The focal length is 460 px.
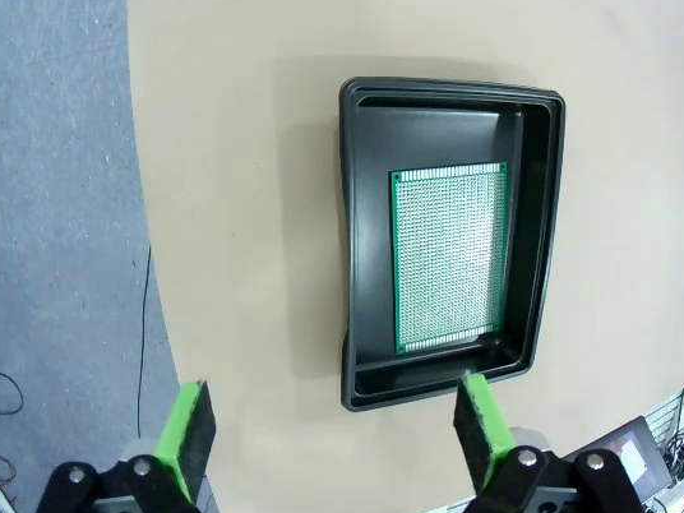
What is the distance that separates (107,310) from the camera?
1.107 metres

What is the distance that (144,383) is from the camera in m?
1.202

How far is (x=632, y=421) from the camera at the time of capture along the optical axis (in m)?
0.669

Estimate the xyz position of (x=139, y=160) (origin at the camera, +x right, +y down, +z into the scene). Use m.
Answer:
(-0.105, -0.050, 0.219)

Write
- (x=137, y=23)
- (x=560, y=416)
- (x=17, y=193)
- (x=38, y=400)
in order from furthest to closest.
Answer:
(x=38, y=400) > (x=17, y=193) > (x=560, y=416) > (x=137, y=23)

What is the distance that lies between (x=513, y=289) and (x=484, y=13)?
0.596ft

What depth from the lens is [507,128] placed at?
0.888 ft

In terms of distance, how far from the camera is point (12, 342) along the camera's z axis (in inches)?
41.54

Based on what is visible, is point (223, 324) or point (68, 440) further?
point (68, 440)

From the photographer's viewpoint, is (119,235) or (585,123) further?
(119,235)

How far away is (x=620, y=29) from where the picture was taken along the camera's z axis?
0.278 m

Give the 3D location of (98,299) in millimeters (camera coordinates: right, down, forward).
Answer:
(-640, 116, 1091)

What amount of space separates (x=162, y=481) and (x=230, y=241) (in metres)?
0.169

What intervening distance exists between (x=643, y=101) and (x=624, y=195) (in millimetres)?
81

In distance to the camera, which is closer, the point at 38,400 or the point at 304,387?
the point at 304,387

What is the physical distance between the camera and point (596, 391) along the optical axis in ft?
1.271

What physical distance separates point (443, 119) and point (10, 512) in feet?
6.039

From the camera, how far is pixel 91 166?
99.2cm

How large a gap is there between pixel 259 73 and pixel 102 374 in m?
1.210

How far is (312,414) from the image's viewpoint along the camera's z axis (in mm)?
296

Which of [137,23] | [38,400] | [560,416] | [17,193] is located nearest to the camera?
[137,23]

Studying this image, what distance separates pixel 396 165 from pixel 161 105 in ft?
0.436

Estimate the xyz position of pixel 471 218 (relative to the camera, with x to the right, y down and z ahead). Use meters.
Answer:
(0.082, -0.024, 0.284)
